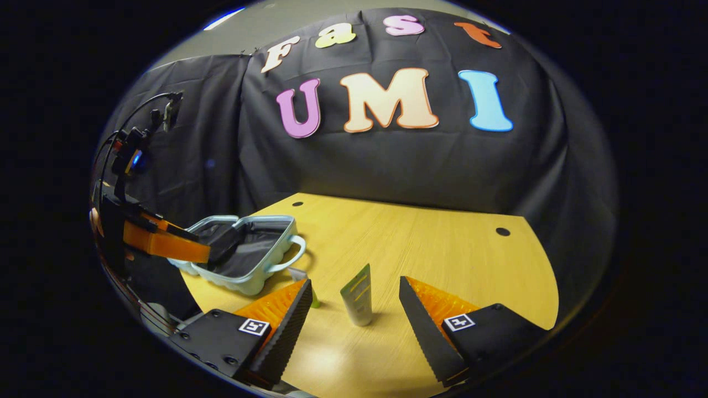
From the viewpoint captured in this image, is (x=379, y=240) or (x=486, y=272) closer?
(x=486, y=272)

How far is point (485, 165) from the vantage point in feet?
1.669

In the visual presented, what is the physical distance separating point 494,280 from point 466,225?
27.3 centimetres

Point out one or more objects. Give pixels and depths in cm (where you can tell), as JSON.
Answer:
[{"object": "suitcase", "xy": [243, 260], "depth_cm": 42.3}, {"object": "small tube", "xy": [316, 302]}, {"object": "larger tube", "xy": [357, 301], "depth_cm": 20.9}, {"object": "bench", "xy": [443, 244], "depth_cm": 45.8}]

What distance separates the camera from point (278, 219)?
54.2 centimetres

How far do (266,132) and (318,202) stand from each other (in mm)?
555

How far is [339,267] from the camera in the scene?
41.8 centimetres

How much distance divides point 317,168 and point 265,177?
40.5 cm

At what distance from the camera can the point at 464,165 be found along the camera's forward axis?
0.549 meters

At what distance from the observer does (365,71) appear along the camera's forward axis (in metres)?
0.536

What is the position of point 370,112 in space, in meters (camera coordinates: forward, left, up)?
(0.605, -0.060, 0.408)

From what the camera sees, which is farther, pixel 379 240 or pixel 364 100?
pixel 364 100

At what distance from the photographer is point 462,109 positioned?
0.463 m

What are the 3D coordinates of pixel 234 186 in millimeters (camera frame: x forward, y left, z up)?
(946, 775, 135)

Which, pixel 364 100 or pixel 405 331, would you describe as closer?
pixel 405 331

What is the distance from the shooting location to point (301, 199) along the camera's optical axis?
87.5cm

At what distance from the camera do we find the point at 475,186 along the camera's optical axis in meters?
0.562

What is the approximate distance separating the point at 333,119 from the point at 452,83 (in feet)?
1.717
